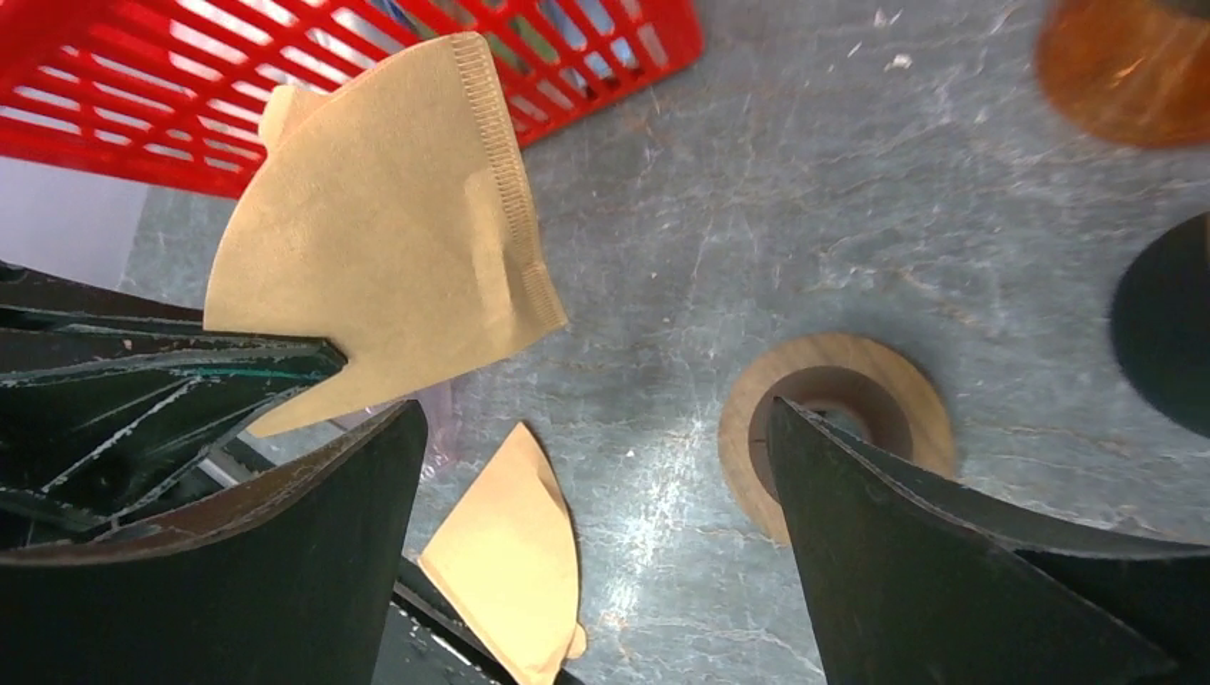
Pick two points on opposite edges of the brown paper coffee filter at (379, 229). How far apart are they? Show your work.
Actual size ≈ 8.6 cm
Edges: (210, 281), (527, 184)
Size in pixels = √((527 − 210)² + (281 − 184)²) = 332 px
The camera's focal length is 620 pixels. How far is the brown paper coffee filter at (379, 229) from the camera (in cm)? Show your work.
Depth = focal length × actual size / size in pixels = 620 × 8.6 / 332 = 16.1 cm
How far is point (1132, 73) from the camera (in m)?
0.246
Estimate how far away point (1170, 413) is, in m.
0.230
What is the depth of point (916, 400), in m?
0.260
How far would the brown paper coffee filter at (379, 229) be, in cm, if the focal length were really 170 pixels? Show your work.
Depth = focal length × actual size / size in pixels = 170 × 8.6 / 332 = 4.4 cm
